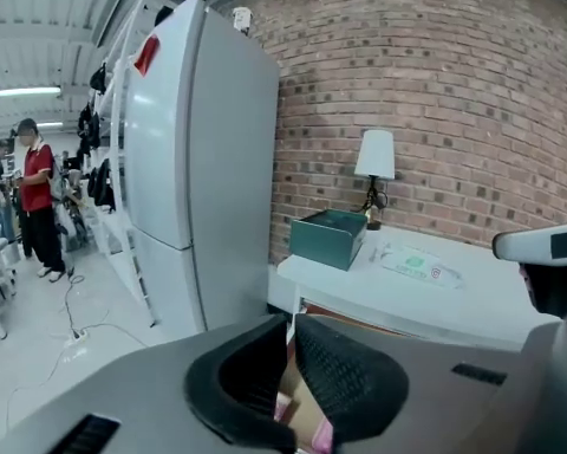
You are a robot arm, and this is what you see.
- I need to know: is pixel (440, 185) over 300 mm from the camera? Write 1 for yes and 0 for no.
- 1
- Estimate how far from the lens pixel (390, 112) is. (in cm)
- Close to 64.3 cm.
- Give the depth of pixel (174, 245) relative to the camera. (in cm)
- About 54.3 cm.
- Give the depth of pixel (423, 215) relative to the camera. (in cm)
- 67.0 cm, roughly.
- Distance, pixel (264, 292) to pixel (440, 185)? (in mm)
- I get 1126 mm.
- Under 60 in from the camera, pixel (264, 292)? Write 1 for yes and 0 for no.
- 1
